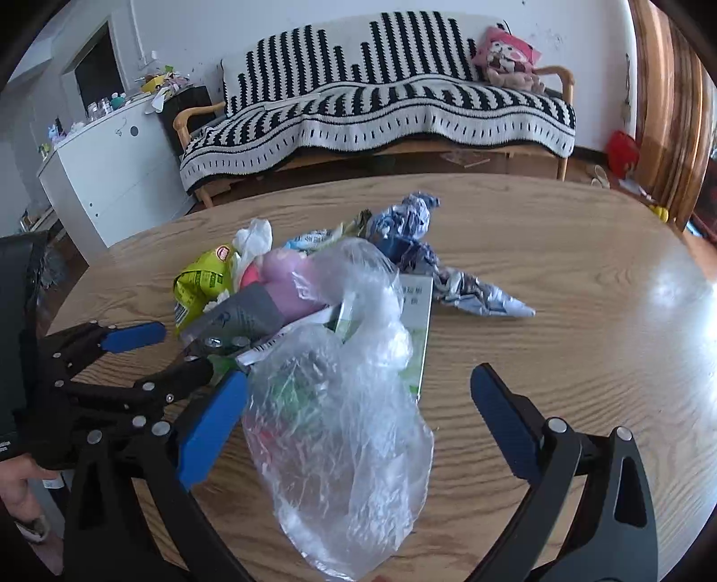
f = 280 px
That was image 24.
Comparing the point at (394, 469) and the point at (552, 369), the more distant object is the point at (552, 369).
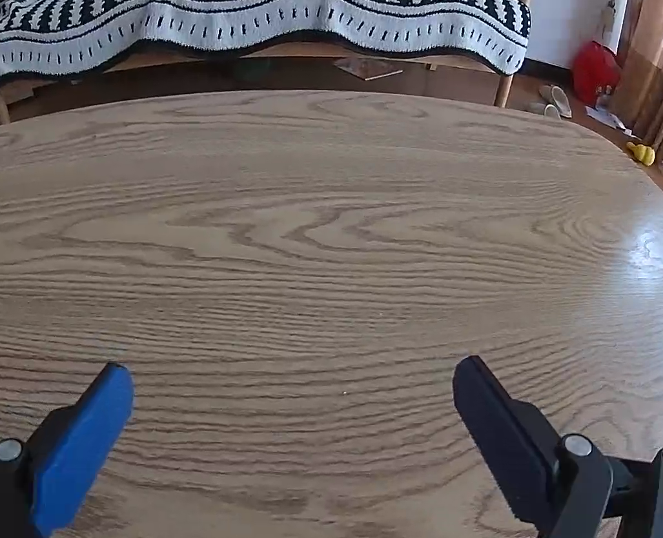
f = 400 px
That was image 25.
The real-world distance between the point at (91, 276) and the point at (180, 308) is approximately 65 mm.
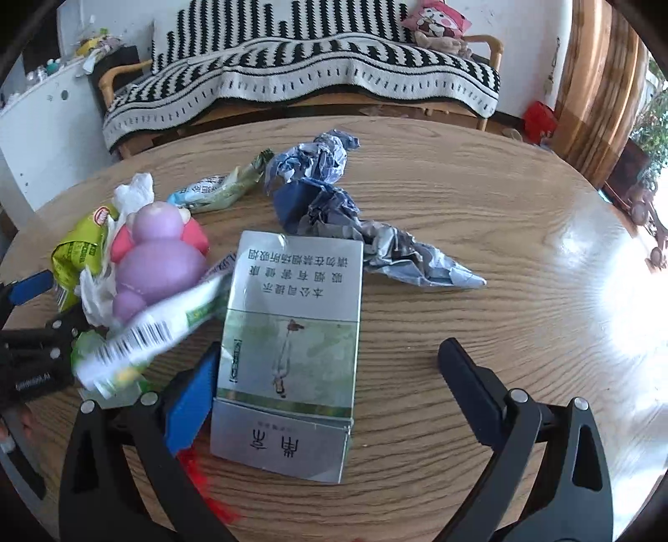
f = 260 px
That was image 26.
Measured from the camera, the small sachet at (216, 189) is 160 mm away.
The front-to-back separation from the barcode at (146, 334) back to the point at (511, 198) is 108 mm.
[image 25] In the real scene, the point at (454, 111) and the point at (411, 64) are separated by 1457 mm, point to point.
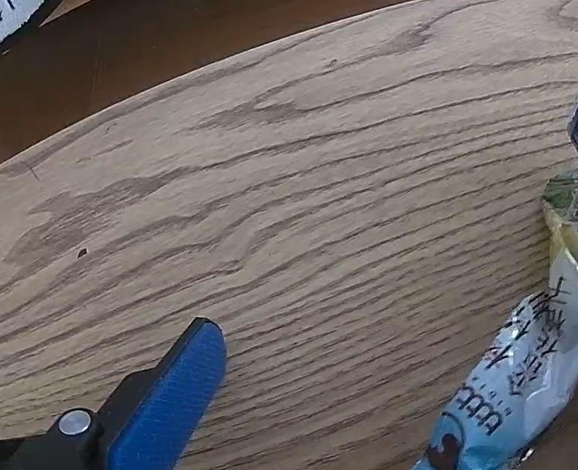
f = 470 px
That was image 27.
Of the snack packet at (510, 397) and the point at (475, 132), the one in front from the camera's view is the snack packet at (510, 397).
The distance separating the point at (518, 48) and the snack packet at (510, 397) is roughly 138 mm.
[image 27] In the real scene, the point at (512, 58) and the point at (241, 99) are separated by 105 mm, point to point.
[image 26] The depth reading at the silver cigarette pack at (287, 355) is 90 mm.
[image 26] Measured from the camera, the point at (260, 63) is 593 mm away.
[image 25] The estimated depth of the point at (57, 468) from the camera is 59 mm.
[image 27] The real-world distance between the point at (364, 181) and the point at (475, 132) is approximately 41 mm.
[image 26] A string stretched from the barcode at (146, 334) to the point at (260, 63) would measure 889 mm.
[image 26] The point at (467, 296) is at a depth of 132 mm.
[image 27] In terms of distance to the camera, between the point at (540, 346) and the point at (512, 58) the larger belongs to the point at (512, 58).
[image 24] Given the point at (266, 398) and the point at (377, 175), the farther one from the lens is the point at (377, 175).
